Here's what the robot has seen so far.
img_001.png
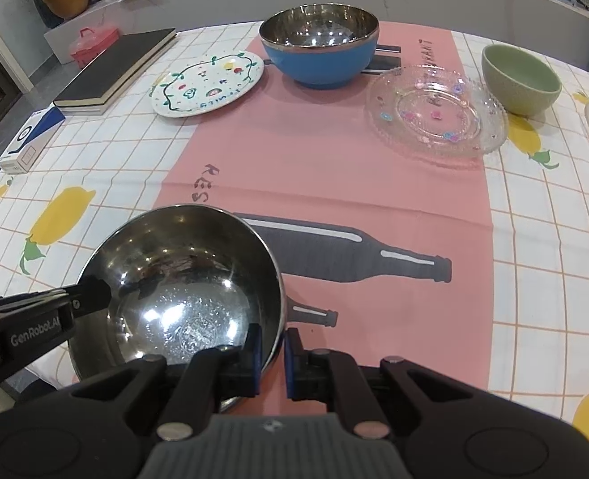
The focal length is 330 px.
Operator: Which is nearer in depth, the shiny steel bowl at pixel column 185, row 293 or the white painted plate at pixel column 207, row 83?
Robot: the shiny steel bowl
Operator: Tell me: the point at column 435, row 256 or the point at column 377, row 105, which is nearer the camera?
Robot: the point at column 435, row 256
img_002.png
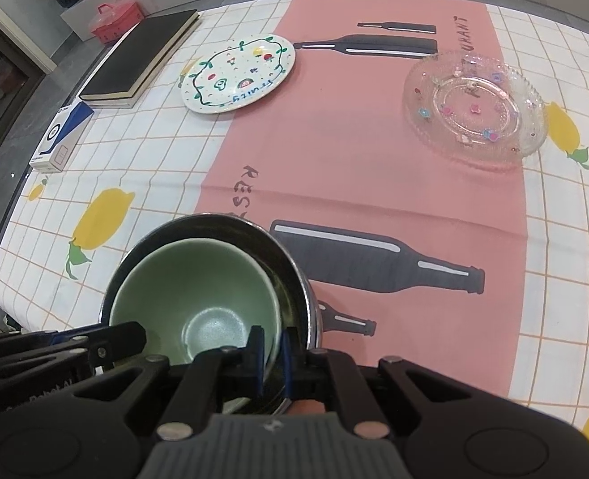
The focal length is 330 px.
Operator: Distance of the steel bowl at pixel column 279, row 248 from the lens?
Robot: approximately 162 mm
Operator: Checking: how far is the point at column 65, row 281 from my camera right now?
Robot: approximately 336 mm
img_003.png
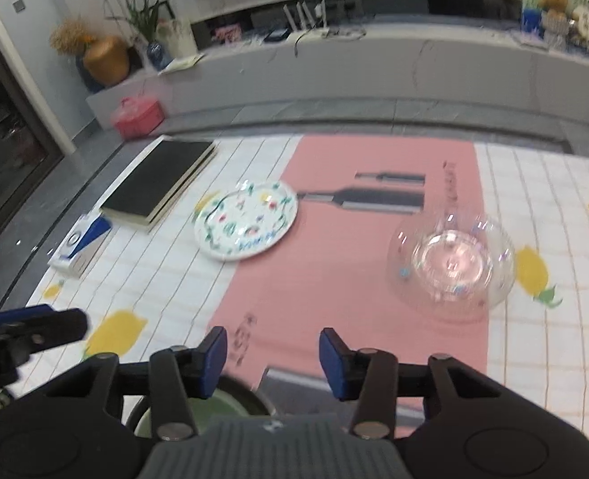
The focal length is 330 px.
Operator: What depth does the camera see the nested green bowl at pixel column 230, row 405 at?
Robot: approximately 207 mm
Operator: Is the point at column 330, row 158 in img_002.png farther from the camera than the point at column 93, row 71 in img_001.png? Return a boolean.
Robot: false
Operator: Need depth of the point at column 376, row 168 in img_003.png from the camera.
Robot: approximately 488 mm
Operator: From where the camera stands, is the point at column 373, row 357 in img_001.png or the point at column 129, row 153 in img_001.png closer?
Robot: the point at column 373, row 357 in img_001.png
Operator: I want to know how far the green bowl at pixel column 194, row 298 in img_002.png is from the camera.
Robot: approximately 185 mm
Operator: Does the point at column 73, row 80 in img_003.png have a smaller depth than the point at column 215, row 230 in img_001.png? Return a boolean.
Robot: false
